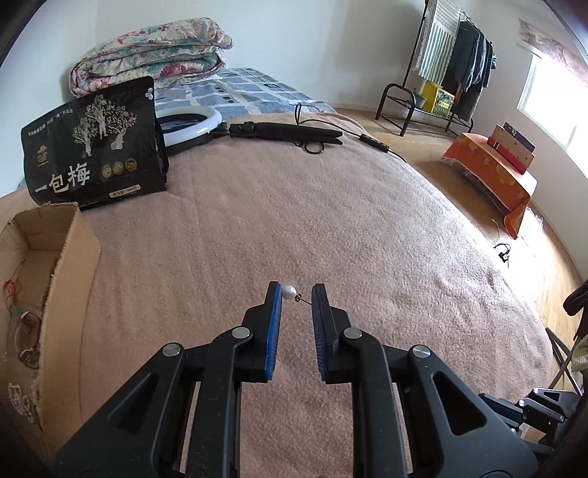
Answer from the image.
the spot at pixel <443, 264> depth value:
0.247 metres
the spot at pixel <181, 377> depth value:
0.058 metres
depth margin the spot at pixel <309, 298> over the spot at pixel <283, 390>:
0.056 metres
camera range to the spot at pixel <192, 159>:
0.319 metres
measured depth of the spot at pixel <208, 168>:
0.307 metres
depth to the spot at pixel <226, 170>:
0.308 metres
